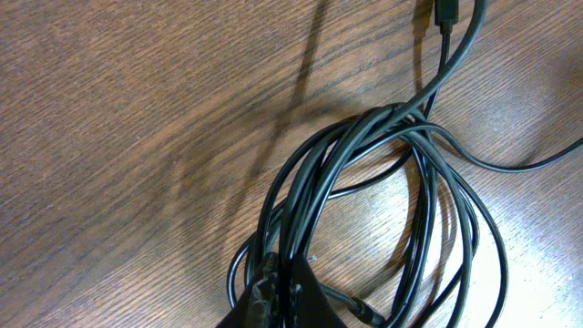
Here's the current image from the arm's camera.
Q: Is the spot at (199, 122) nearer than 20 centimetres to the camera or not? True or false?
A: True
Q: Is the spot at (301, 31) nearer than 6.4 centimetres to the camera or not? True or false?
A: False
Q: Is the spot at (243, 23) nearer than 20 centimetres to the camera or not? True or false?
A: True
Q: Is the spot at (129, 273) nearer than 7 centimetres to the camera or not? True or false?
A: False
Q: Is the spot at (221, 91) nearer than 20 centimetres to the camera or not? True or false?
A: True
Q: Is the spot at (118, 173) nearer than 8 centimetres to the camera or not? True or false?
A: False
